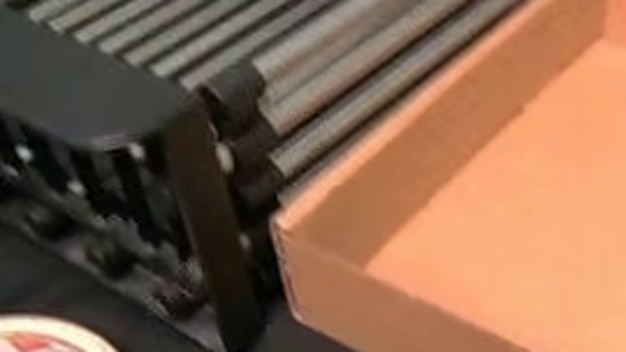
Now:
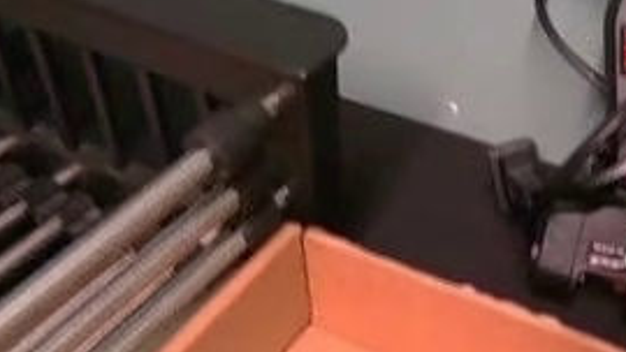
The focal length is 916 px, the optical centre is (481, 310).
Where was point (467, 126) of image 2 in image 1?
out of view
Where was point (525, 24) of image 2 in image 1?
out of view
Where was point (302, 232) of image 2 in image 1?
out of view
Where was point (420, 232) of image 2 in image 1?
out of view
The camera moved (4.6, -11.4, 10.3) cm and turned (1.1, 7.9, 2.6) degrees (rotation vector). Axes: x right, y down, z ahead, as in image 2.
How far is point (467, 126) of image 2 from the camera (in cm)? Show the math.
Same point in image 1: out of view, so can't triangulate
Depth by eye ≈ 37.0 cm
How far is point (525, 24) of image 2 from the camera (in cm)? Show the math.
Same point in image 1: out of view, so can't triangulate
Depth by eye ≈ 32.6 cm
